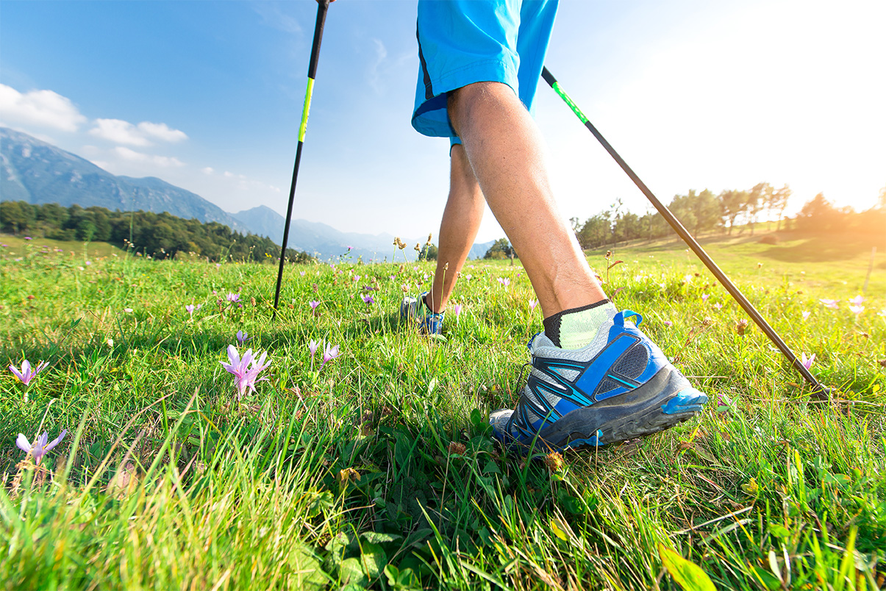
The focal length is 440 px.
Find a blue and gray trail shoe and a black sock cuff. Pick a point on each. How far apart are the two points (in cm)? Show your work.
Blue and gray trail shoe: pixel (597, 392), depth ≈ 54.1 cm
Black sock cuff: pixel (558, 318), depth ≈ 57.1 cm
Difference across the image ≈ 9.9 cm
Depth difference = 57.1 - 54.1 = 3.0 cm
Distance = sqrt(difference across the image^2 + depth difference^2) = sqrt(9.9^2 + 3.0^2) = 10.3 cm
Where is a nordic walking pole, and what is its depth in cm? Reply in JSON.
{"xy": [692, 242], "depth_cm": 80.5}
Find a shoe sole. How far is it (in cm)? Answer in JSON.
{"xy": [627, 414], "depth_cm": 51.6}
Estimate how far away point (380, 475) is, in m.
0.50
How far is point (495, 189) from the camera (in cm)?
59.9
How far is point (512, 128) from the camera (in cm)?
61.1
